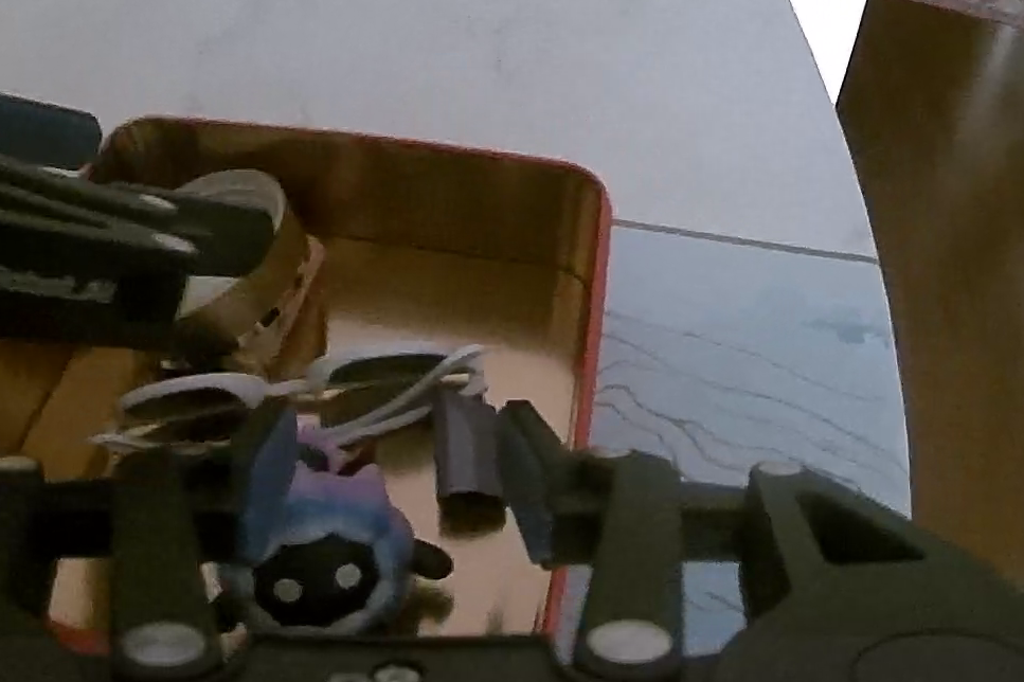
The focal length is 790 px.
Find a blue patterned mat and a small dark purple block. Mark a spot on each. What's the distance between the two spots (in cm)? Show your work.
Blue patterned mat: at (734, 358), depth ≈ 26.7 cm
Small dark purple block: at (469, 453), depth ≈ 22.3 cm
Offset in the image plane ≈ 10.3 cm
Depth offset = 26.7 - 22.3 = 4.4 cm
Distance = √(offset in the image plane² + depth offset²) = √(10.3² + 4.4²) = 11.2 cm
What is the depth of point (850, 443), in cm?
23.6
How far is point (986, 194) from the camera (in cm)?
134.3
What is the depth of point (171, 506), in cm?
8.2
